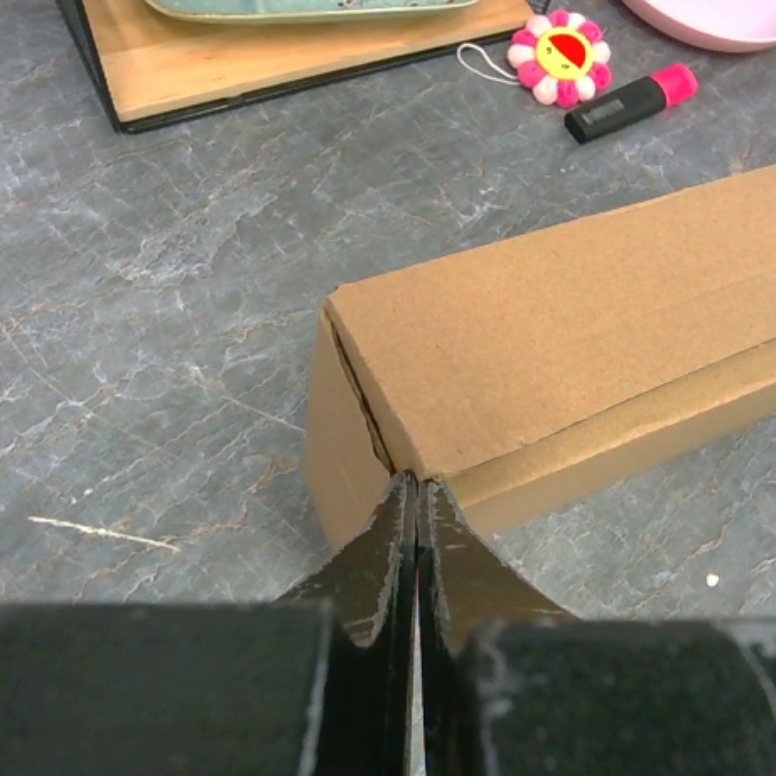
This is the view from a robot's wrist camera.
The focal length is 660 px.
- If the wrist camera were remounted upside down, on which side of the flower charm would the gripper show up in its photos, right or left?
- right
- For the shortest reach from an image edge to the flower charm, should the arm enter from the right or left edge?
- right
